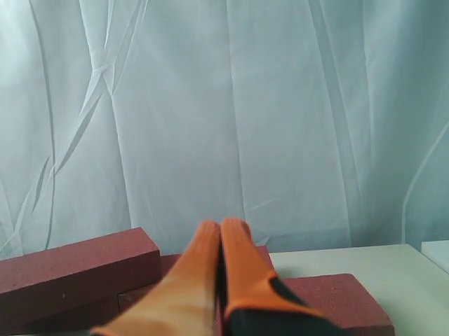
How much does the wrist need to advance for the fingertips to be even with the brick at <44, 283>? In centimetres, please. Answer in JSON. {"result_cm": 28.1}
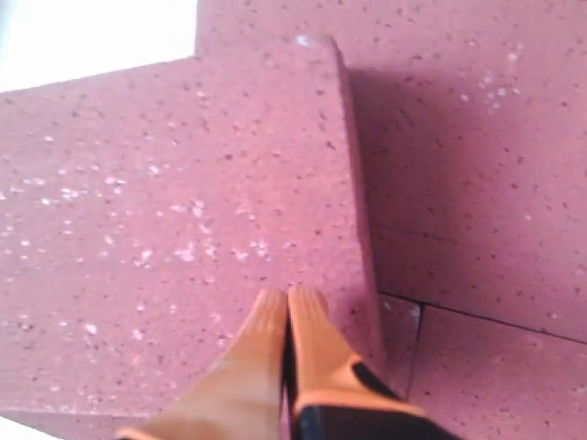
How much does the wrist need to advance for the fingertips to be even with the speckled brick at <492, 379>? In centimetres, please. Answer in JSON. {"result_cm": 4.4}
